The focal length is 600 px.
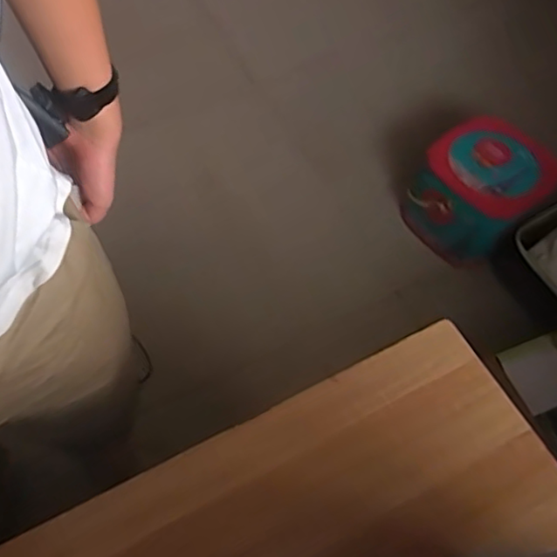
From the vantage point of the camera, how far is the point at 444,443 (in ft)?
2.188

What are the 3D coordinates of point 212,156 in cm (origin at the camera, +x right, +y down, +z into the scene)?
(-20.9, -38.1, 183.8)

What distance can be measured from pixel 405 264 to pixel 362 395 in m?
0.863

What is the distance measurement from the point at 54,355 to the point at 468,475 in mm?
425

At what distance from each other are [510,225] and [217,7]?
1297mm

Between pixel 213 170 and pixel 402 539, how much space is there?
1.354 metres

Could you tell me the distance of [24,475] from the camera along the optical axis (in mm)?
1136

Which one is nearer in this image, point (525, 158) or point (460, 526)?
point (460, 526)

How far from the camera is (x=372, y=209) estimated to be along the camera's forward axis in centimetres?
163.3

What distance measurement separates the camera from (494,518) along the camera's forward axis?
62.9 cm

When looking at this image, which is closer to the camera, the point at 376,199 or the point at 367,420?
the point at 367,420

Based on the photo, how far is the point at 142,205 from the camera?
1774 millimetres

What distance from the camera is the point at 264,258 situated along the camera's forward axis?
1.680 meters

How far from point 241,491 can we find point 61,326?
11.64 inches

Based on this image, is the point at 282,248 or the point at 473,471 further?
the point at 282,248

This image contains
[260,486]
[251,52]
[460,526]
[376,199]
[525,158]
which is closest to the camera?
[460,526]

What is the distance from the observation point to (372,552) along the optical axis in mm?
649

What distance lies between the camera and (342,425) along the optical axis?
675 mm

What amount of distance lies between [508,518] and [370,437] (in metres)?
0.139

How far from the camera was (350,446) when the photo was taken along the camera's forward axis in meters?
0.669

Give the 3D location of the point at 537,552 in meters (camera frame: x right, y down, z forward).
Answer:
(0.225, 0.242, 0.600)

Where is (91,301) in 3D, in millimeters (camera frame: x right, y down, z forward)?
(-186, 23, 577)

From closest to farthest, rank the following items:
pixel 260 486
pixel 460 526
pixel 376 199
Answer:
1. pixel 460 526
2. pixel 260 486
3. pixel 376 199
